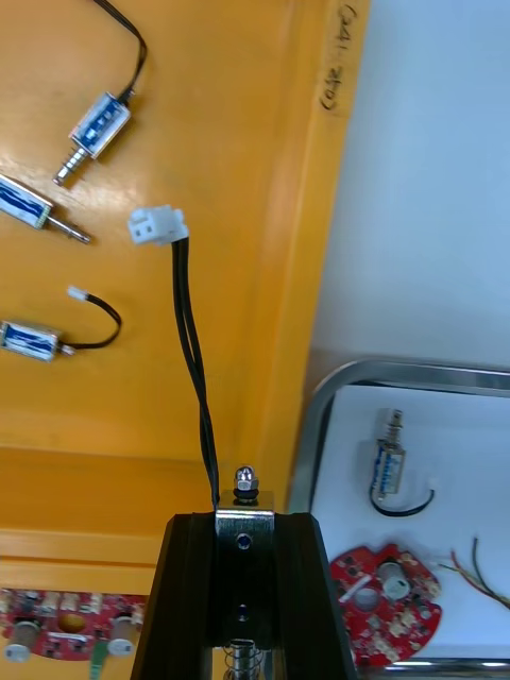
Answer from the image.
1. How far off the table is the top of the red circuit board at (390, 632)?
Around 1.8 cm.
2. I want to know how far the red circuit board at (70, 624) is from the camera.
Around 27.3 cm.
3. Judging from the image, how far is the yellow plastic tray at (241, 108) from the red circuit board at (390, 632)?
Around 35.2 cm.
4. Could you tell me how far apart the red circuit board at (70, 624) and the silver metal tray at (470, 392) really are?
Around 30.5 cm.
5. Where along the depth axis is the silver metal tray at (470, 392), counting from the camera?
Around 27.3 cm.
